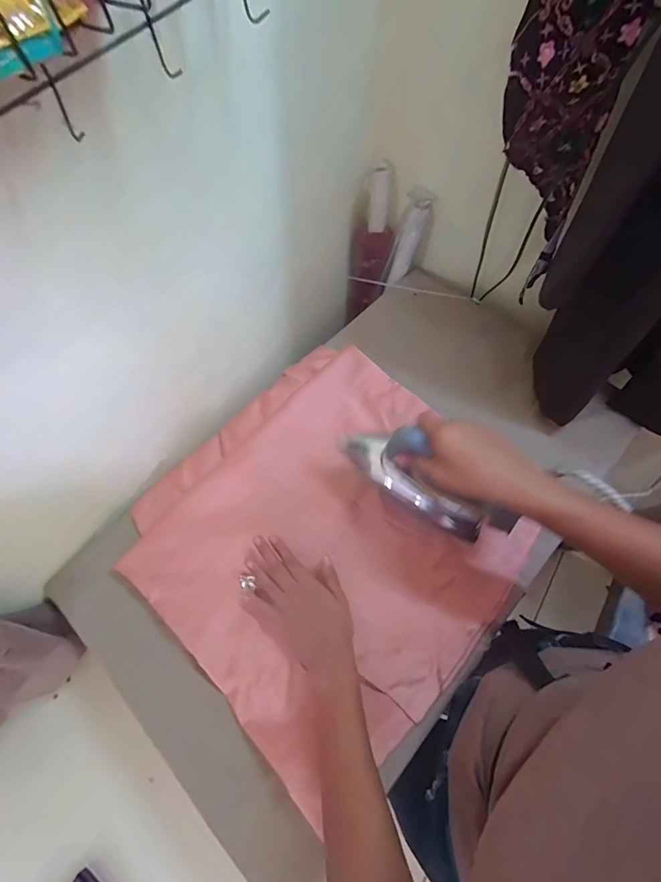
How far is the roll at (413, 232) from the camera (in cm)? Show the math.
Endpoints: (424, 188), (392, 286)
True size ≈ 18.9 cm
Size in pixels = √((424 - 392)² + (286 - 188)²) = 103 px
Focal length ≈ 380 px
Distance from the camera = focal length × true size / size in pixels = 380 × 18.9 / 103 = 69.7 cm
